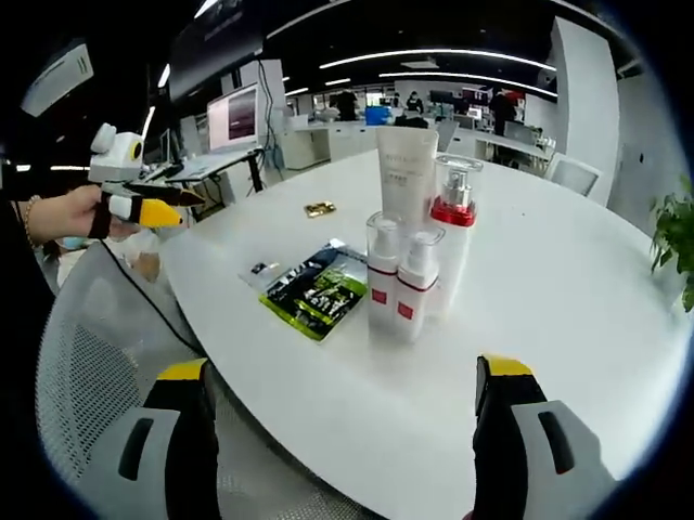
How far away from the viewer does the tall white tube at x=407, y=173 sit, in mm? Tell me briefly.
Around 180 mm.
how far between the tall white tube at x=407, y=173 and the surface at x=326, y=180
Use mm. Tell me briefly.
About 535 mm.
Could you check which is nearer to the camera, the surface at x=211, y=139 or the red-collared pump bottle at x=452, y=244? Tell me briefly.
The red-collared pump bottle at x=452, y=244 is closer.
the camera and the green-and-black sachet at x=316, y=289 more than 600 mm apart?
No.
Range to the surface at x=427, y=99, in mm? Tell me briefly.
4065 mm.
Out of the surface at x=488, y=102 and the surface at x=216, y=148, which is closer in? Tell me briefly.
Pretty sure it's the surface at x=216, y=148.
distance the surface at x=488, y=102 and the green-and-black sachet at x=316, y=289
Use mm. Tell me briefly.
Roughly 5371 mm in a straight line.
